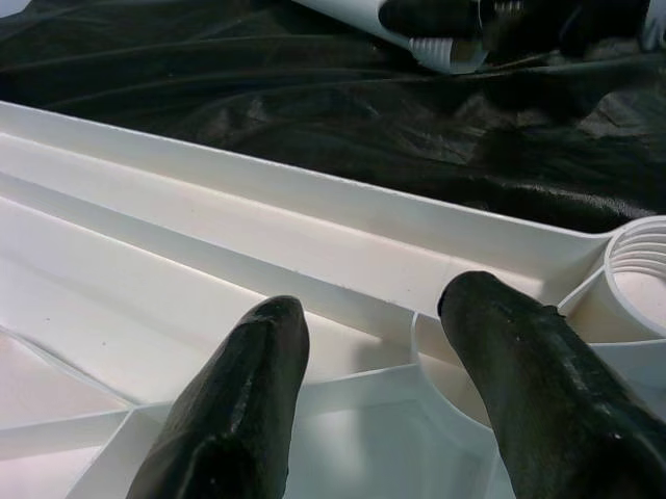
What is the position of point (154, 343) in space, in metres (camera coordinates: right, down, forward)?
(-0.074, 0.038, 0.169)

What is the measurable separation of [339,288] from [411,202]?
44mm

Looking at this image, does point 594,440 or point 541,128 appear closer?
point 594,440

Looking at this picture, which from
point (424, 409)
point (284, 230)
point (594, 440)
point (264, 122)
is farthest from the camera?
point (264, 122)

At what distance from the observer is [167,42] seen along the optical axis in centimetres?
32.8

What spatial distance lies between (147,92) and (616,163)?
0.30 metres

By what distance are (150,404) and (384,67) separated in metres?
0.25

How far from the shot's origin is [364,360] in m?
0.15

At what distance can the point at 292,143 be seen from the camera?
245 mm

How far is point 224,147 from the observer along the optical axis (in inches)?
9.90

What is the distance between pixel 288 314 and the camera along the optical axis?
9.1cm

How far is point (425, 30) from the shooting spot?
255mm

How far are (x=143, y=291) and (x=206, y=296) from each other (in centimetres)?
3.1

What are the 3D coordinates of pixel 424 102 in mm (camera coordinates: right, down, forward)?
(53, -90, 258)

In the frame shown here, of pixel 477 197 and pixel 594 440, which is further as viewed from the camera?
pixel 477 197

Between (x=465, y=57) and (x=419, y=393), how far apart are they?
0.21 meters

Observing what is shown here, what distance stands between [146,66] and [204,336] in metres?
0.24

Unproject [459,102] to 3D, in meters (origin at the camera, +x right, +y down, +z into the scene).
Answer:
(0.075, -0.090, 0.258)

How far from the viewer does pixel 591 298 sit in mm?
143

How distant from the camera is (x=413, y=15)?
0.834ft

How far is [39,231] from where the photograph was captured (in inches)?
8.42

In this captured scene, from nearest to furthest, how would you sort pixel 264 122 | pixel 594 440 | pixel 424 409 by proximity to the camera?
pixel 594 440 < pixel 424 409 < pixel 264 122

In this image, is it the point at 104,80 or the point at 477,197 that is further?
the point at 104,80
